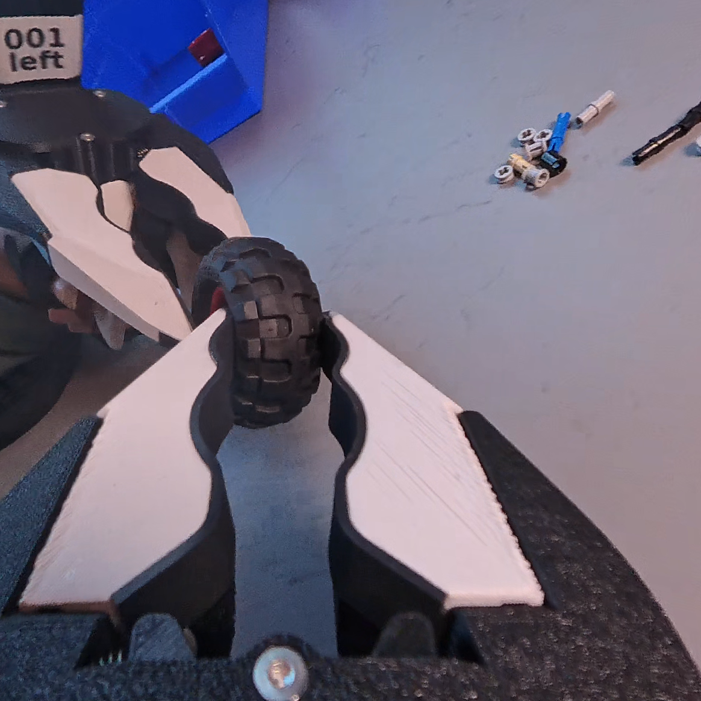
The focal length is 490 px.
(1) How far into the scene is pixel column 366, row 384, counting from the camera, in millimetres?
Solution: Its depth is about 104 millimetres.
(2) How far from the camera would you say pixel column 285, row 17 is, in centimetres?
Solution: 46.7 centimetres or so.
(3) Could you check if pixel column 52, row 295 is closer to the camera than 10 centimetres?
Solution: No
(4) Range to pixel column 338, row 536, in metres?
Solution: 0.075 metres or so.
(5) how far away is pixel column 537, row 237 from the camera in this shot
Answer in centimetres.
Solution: It's roughly 20.6 centimetres from the lens.
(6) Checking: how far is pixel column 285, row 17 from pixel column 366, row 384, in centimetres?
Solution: Around 49.1 centimetres, point to point.
